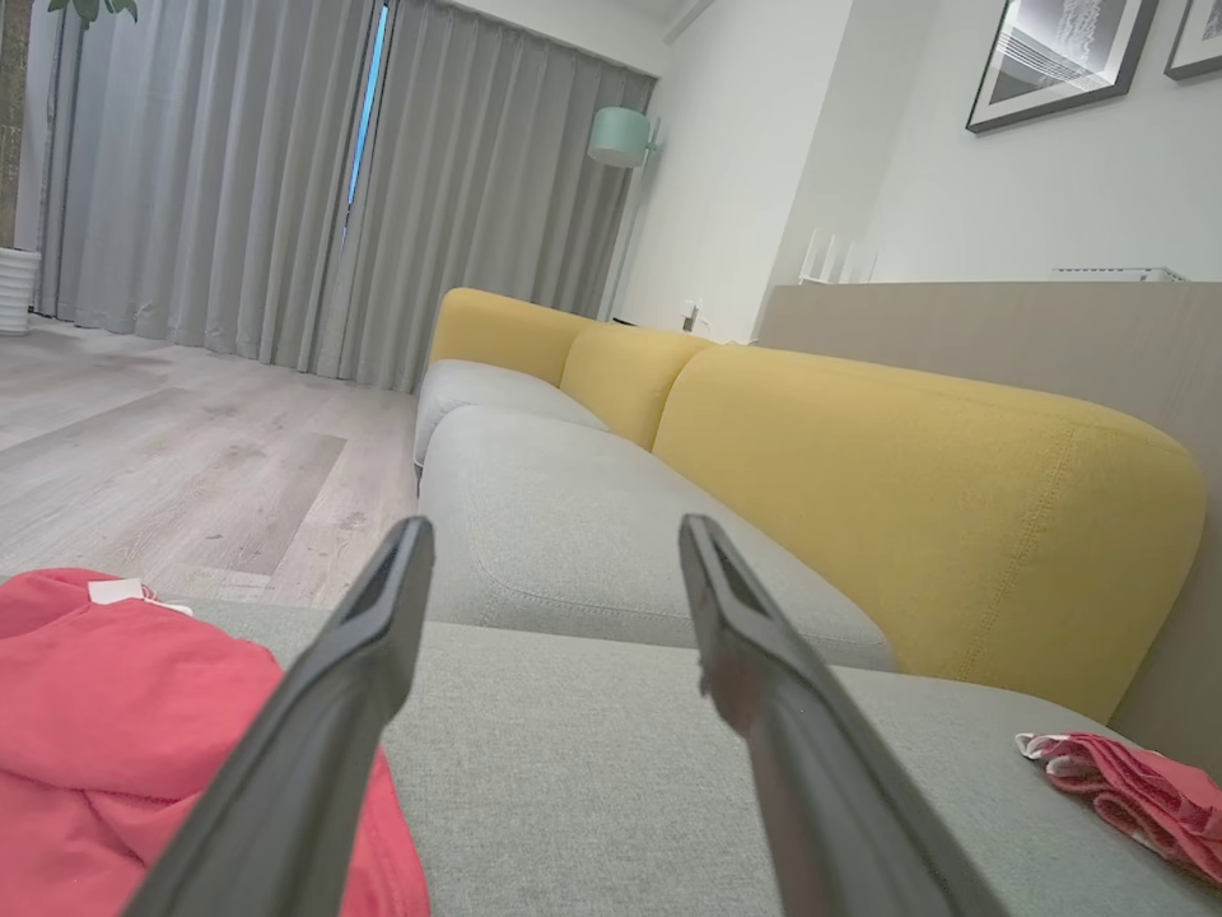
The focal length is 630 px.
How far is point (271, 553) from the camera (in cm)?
130.7
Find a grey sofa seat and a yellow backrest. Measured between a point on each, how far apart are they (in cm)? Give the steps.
Grey sofa seat: pixel (554, 504), depth ≈ 86.1 cm
Yellow backrest: pixel (989, 504), depth ≈ 75.3 cm
Offset in the image plane ≈ 53.3 cm
Depth offset = 86.1 - 75.3 = 10.8 cm
Straight-line distance = √(offset in the image plane² + depth offset²) = √(53.3² + 10.8²) = 54.4 cm
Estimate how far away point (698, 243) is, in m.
2.492
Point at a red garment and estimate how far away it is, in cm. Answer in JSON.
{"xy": [89, 702], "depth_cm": 22.3}
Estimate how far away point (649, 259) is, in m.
3.035
